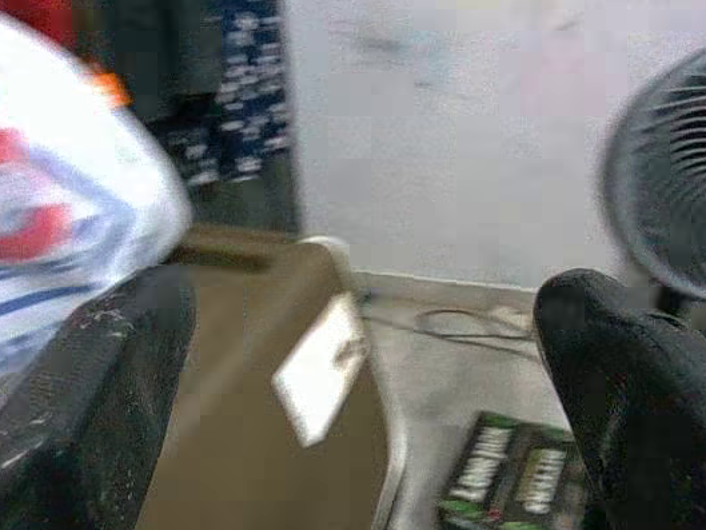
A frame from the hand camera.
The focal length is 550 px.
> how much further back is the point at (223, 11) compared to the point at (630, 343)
86.7 centimeters.
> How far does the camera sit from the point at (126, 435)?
6.9 centimeters.
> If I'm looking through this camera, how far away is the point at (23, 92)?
27.7 centimeters.
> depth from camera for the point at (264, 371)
28.0 centimeters.
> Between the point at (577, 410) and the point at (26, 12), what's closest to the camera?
The point at (577, 410).
